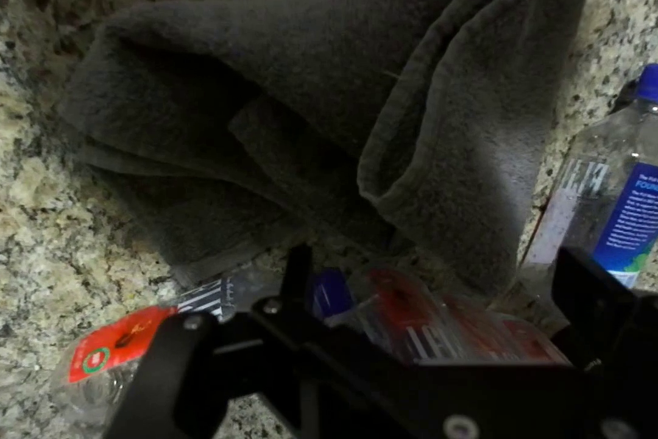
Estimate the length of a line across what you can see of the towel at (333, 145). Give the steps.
True span ≈ 26.4 cm
Edge pixels: (72, 145), (543, 145)
Span in the image = 543 − 72 = 471 px
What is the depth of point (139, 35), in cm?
20.2
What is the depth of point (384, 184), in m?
0.20
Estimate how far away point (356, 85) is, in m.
0.20
